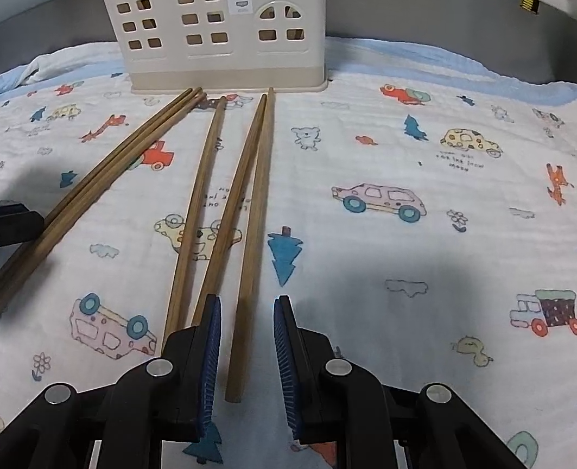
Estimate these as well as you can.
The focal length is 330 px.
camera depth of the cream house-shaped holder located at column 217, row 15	216mm
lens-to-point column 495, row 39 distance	300mm
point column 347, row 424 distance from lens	63mm
